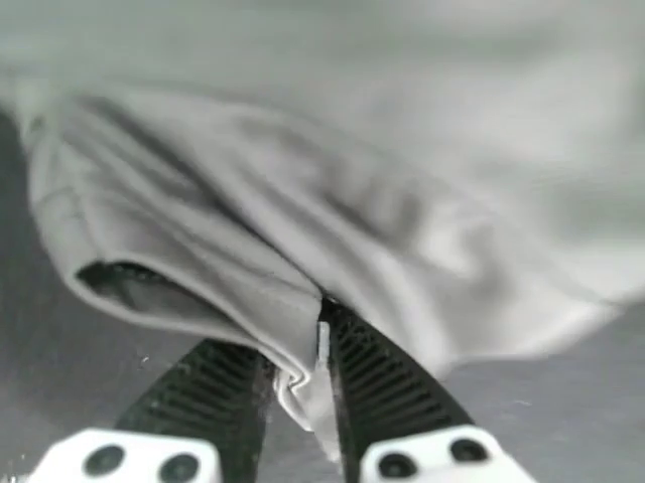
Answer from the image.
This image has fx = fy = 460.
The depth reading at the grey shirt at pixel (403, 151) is 0.12 meters.
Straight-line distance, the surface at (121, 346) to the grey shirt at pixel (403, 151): 0.13 meters.
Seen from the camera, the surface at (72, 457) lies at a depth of 0.07 meters.
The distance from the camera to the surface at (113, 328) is 0.17 meters.
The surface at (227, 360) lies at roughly 0.10 meters from the camera.
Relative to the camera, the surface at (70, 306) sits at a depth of 0.16 meters.
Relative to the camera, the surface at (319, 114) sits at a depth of 0.12 meters.
